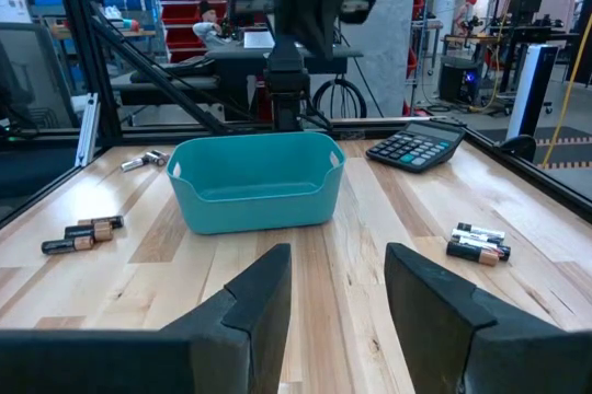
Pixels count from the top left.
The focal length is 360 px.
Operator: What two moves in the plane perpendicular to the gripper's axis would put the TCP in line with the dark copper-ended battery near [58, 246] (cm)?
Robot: left by 27.6 centimeters, down by 12.6 centimeters
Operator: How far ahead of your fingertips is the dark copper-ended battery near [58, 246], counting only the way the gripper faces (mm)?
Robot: about 247 millimeters
